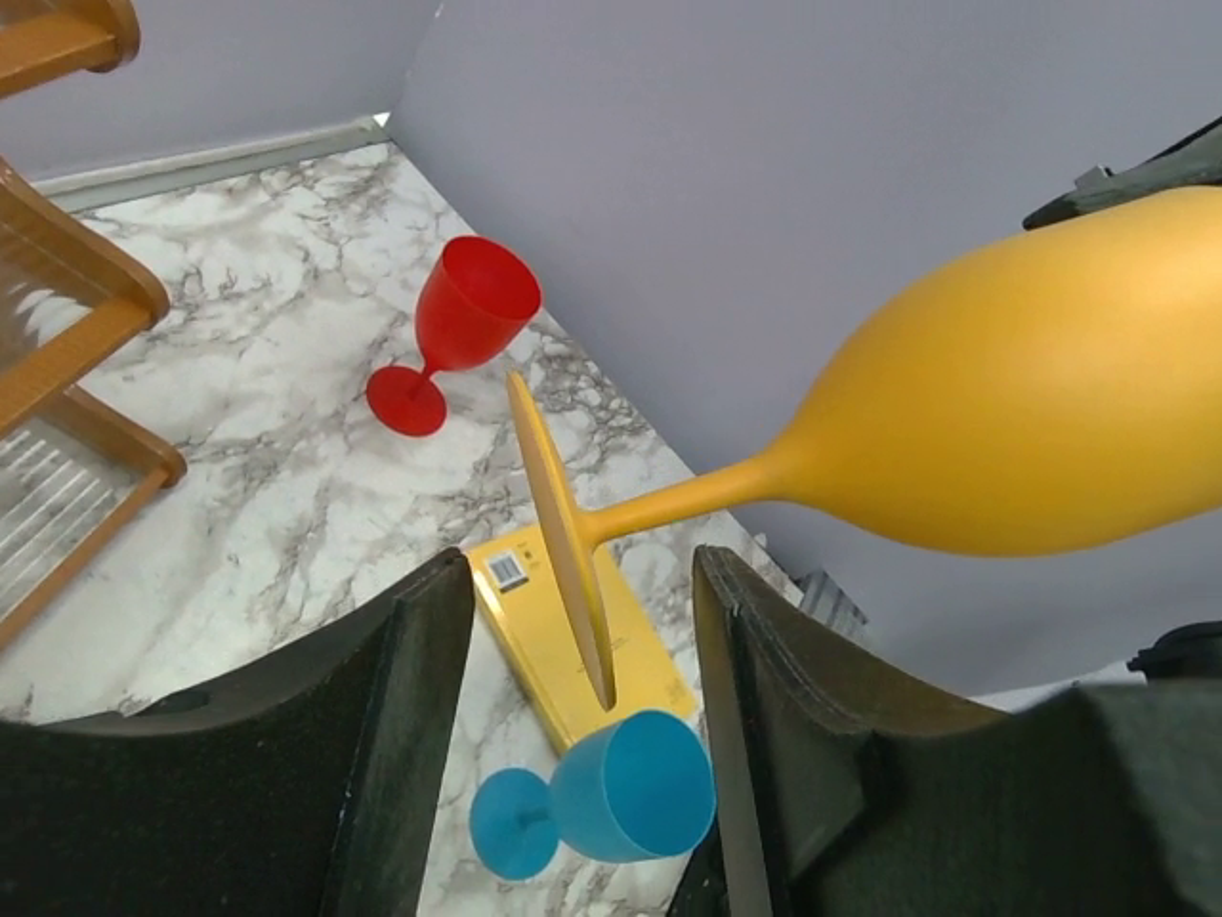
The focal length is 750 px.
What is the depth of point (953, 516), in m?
0.16
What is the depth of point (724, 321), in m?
0.81
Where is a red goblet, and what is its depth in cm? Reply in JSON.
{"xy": [472, 272], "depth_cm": 59.1}
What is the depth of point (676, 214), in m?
0.78
